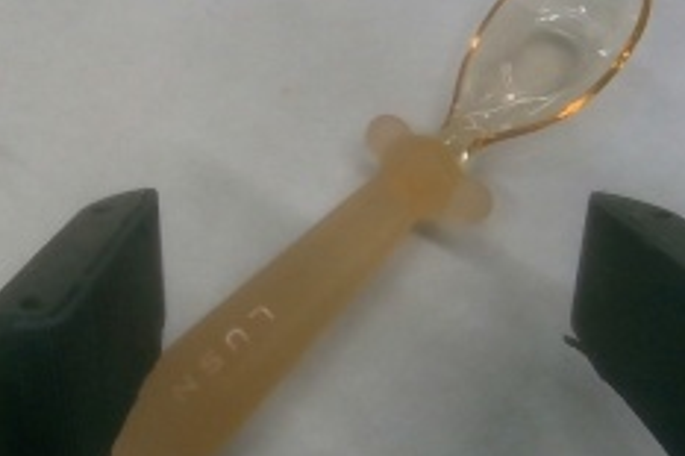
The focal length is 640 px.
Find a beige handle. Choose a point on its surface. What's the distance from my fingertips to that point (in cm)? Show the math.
Where the fingertips would meet: pixel (361, 223), depth ≈ 11.2 cm
Beige handle: pixel (219, 369), depth ≈ 10.1 cm
Ahead = object depth - fingertip depth = 10.1 - 11.2 = -1.1 cm
Right of the fingertips ≈ -2.3 cm
Down from the fingertips ≈ 2.2 cm
Straight-line distance = sqrt(ahead^2 + right^2 + down^2) = sqrt((-1.1)^2 + (-2.3)^2 + 2.2^2) = 3.4 cm
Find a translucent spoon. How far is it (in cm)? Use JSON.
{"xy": [560, 30], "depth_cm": 13.5}
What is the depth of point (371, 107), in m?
0.131
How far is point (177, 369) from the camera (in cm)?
10.0
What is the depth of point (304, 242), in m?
0.113
